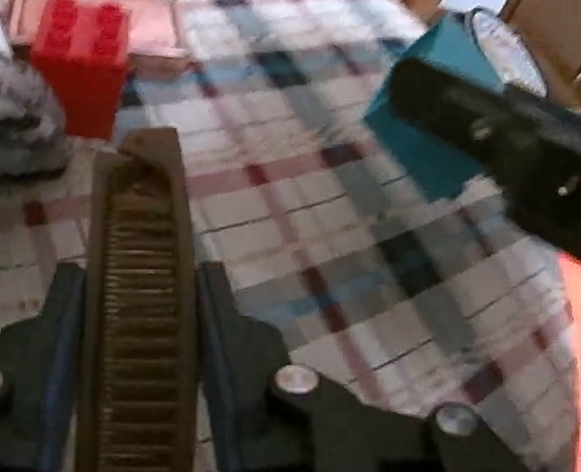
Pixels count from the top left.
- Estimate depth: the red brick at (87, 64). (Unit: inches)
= 5.9
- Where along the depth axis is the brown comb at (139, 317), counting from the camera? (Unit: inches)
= 4.3
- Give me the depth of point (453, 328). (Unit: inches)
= 7.4
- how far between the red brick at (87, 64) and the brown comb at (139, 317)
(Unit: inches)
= 3.5
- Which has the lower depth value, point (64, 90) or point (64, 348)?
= point (64, 348)
